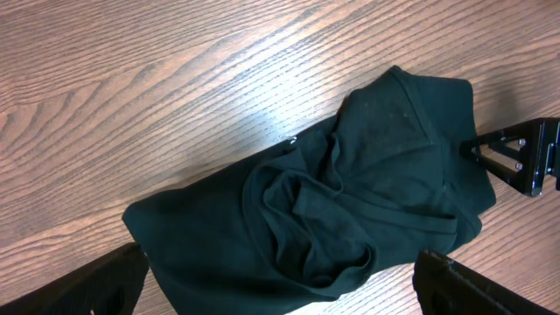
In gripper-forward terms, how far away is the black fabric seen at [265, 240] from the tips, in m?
0.133 m
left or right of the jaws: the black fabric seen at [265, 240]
Left
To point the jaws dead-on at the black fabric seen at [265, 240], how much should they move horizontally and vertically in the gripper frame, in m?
Left 0.014 m, down 0.112 m
